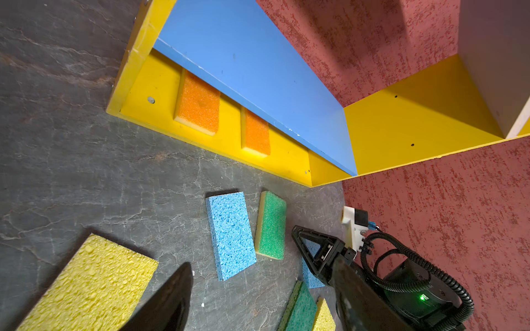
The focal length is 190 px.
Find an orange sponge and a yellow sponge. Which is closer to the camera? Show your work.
Orange sponge: pixel (199, 98), depth ≈ 31.2 cm
Yellow sponge: pixel (91, 299), depth ≈ 17.6 cm
Depths: 17.6 < 31.2
Answer: yellow sponge
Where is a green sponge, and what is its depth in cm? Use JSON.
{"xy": [269, 240], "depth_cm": 36.8}
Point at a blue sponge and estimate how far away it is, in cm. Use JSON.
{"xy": [234, 252], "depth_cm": 30.6}
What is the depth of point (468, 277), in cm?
53.9
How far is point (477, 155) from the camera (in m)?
0.59
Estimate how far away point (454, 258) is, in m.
0.57
